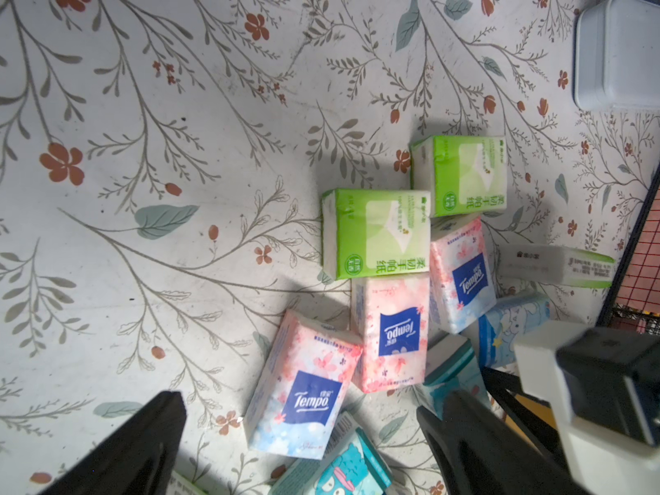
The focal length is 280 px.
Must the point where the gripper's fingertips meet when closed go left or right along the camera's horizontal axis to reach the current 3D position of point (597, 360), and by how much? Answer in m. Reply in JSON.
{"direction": "right", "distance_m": 0.123}

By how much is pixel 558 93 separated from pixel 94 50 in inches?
15.05

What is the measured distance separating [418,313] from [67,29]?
0.805 feet

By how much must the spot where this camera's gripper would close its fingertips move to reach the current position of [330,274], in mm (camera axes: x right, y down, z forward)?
(7, -34, 84)

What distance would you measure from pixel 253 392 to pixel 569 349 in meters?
0.175

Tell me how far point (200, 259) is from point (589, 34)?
15.68 inches

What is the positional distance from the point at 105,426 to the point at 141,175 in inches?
5.19

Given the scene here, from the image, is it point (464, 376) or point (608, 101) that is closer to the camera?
point (464, 376)

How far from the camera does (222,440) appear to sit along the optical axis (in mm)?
173

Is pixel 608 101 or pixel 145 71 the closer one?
pixel 145 71

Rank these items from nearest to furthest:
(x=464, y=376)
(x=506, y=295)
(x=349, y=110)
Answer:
1. (x=349, y=110)
2. (x=464, y=376)
3. (x=506, y=295)

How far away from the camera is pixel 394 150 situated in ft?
0.699

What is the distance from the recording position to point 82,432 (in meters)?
0.139

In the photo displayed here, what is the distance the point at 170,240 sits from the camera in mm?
151

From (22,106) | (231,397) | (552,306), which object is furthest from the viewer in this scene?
(552,306)

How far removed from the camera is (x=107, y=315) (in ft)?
0.461

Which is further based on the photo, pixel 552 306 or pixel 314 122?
pixel 552 306

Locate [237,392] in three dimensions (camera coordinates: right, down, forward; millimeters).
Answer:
(-60, 88, 175)

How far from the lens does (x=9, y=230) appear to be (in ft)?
0.395

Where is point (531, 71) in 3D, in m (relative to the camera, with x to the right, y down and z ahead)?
(0.185, -0.153, 0.273)

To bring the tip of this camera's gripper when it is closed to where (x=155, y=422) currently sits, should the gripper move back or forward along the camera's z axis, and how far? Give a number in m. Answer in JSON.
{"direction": "back", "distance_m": 0.019}

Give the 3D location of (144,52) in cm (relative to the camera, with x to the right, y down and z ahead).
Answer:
(-9.8, -9.7, 13.9)

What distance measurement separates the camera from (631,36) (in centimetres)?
28.5

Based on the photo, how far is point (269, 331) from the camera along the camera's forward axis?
0.594 ft

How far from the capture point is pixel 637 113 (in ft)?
1.172

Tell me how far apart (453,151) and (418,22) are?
98mm

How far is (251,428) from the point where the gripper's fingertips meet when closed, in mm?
88
